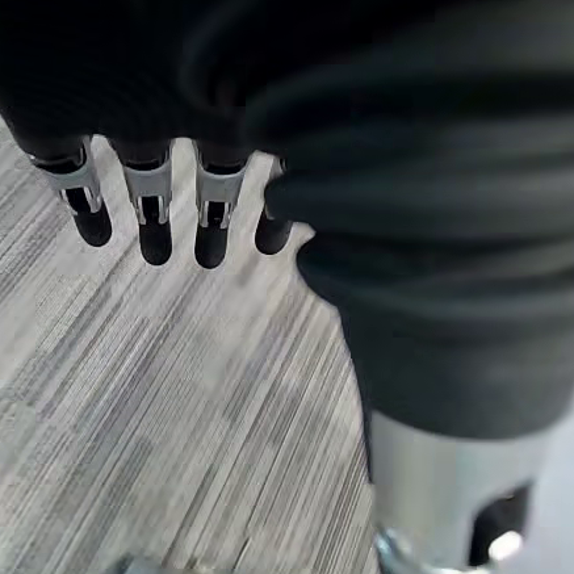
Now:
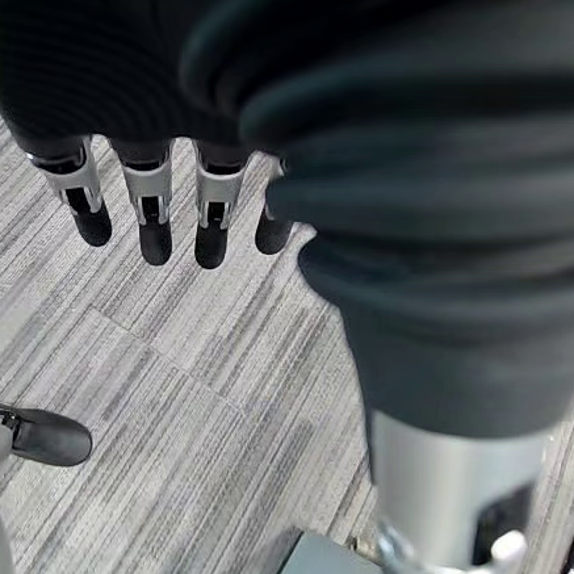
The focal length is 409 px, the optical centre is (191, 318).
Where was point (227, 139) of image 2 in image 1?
on the gripper
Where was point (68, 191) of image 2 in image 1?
on the gripper
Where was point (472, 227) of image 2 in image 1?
on the gripper
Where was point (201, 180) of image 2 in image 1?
on the gripper
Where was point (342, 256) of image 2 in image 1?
on the gripper
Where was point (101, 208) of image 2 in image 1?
on the gripper
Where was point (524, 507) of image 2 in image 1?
on the gripper
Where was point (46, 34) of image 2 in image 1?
on the gripper
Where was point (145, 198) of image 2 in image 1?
on the gripper
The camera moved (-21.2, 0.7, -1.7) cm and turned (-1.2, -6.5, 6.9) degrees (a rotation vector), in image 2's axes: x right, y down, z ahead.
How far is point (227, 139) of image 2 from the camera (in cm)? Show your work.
Match in image 1: it moves with the camera, so can't triangulate
Depth ≈ 8.7 cm
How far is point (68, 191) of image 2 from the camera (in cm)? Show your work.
Match in image 1: it moves with the camera, so can't triangulate
Depth ≈ 15.0 cm
